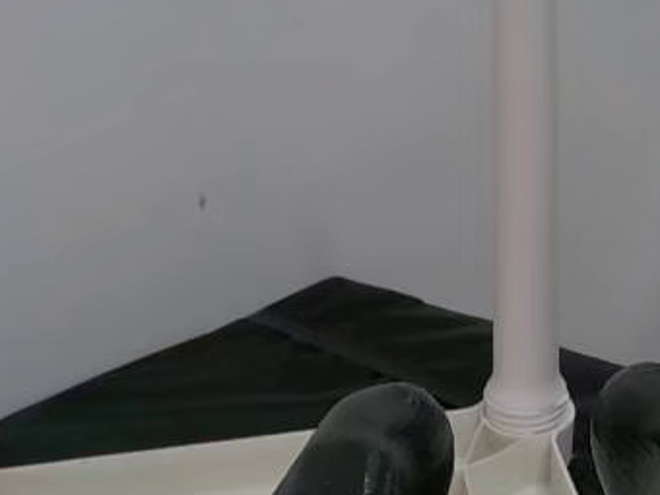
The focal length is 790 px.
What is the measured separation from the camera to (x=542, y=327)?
410 mm

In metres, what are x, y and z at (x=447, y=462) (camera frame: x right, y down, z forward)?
(0.015, 0.027, 0.097)

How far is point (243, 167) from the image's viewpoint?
627mm

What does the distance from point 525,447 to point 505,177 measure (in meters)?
0.14

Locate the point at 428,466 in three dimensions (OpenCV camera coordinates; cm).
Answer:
(1.1, 2.5, 8.8)

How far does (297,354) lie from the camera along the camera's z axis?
0.57 metres

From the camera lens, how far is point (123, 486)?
0.42 metres

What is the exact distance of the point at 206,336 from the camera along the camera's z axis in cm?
62.0

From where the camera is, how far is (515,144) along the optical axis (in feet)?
1.27

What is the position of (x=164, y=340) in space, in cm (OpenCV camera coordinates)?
(-12.4, 7.2, 63.1)

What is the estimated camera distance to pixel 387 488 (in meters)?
0.07

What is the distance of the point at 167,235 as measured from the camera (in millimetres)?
604

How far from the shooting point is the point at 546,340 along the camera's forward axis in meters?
0.41
